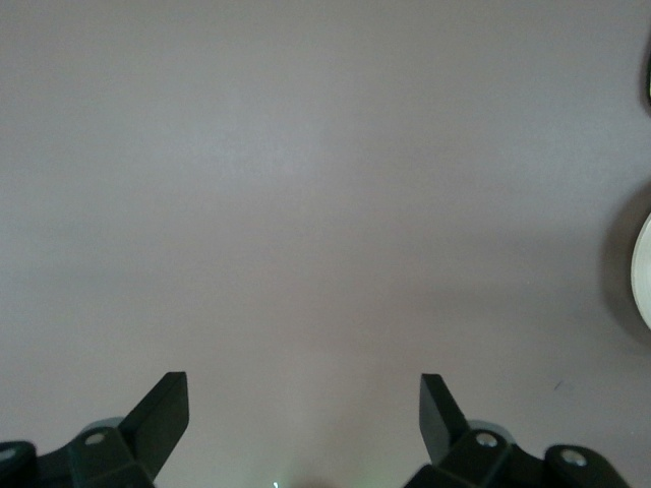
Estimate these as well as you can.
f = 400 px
(1) I'd like the distance from the camera to the spot at pixel [616, 431].
Solution: I'd say 62.8 centimeters.
(2) Please report the distance between the lens and the spot at pixel [567, 343].
Solution: 61.5 centimeters from the camera.
(3) How far away from the viewer does the spot at pixel [625, 105] sit?
Solution: About 55.4 centimeters from the camera.
(4) What's the camera's distance to the spot at pixel [319, 256]?
Solution: It's 63.7 centimeters away.
(5) Camera-to-spot at pixel [158, 449] range?
Solution: About 12.7 centimeters from the camera.
(6) Length of the straight line joining the spot at pixel [320, 130] and the spot at pixel [616, 431]?
Solution: They're about 67.2 centimeters apart.
(7) How far into the scene is the spot at pixel [139, 245], counting from the camera?
Solution: Close to 67.0 centimeters.
